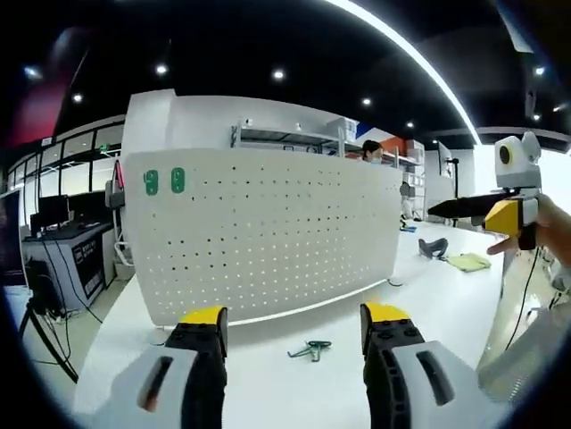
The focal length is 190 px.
the spot at pixel (360,196) or the spot at pixel (346,117) in front: the spot at pixel (360,196)
farther from viewpoint the spot at pixel (188,99) vs the spot at pixel (256,211): the spot at pixel (188,99)
camera-nearest of the spot at pixel (277,359) and the spot at pixel (284,130): the spot at pixel (277,359)
distance camera to the spot at pixel (191,101): 2.15 metres
the spot at pixel (188,99) / the spot at pixel (360,196) distance: 2.97 metres
